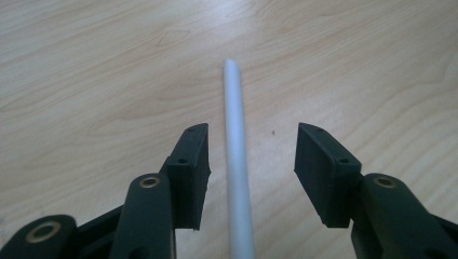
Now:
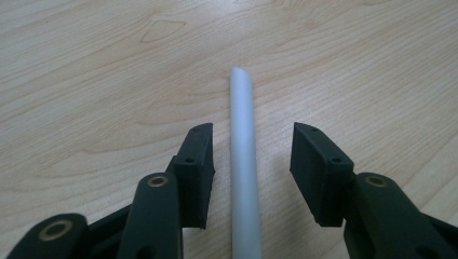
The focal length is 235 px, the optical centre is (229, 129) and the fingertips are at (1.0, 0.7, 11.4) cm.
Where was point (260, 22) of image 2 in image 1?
[245, 29]
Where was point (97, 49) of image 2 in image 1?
[125, 51]
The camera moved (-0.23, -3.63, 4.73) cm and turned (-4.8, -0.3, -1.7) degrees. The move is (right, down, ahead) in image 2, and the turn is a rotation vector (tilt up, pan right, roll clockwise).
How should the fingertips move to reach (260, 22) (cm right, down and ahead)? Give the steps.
In image 1: (245, 29)
Lens distortion: small
With the camera's turn undone = (245, 29) rotated by (4.8, 0.3, 1.7) degrees = (250, 5)
Shift in y = 5 - 22 = -17 px
Pixels from centre = 5 - 129 = -124 px
Depth = (focal length × move down - pixels from centre × move ahead) / shift = (235 × (-3.63) - (-124) × 4.73) / (-17) = (-853.05 - (-586.52)) / (-17) = -266.53 / (-17) = 15.7 cm
Right of the camera = (x - centre x) × depth / focal length = (260 - 229) × 15.7 / 235 = 2.1 cm
Down from the camera = (y - centre y) × depth / focal length = (22 - 129) × 15.7 / 235 = -7.1 cm
From the fingertips = (right, down, depth) - fingertips = (2.1, -7.1, 15.7) - (1.0, 0.7, 11.4) = (1.1, -7.8, 4.3) cm
Between the fingers? no
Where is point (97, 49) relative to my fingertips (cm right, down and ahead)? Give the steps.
In image 1: (125, 51)
Lens distortion: small
With the camera's turn undone = (125, 51) rotated by (4.8, 0.3, 1.7) degrees = (126, 26)
Shift in x = 126 - 97 = 29 px
Pixels from centre = 126 - 229 = -103 px
Depth = (focal length × move right - pixels from centre × move ahead) / shift = (235 × (-0.23) - (-103) × 4.73) / 29 = (-54.05 - (-487.19)) / 29 = 433.14 / 29 = 14.9 cm
Right of the camera = (x - centre x) × depth / focal length = (97 - 229) × 14.9 / 235 = -8.4 cm
Down from the camera = (y - centre y) × depth / focal length = (49 - 129) × 14.9 / 235 = -5.1 cm
From the fingertips = (right, down, depth) - fingertips = (-8.4, -5.1, 14.9) - (1.0, 0.7, 11.4) = (-9.4, -5.8, 3.5) cm
Between the fingers? no
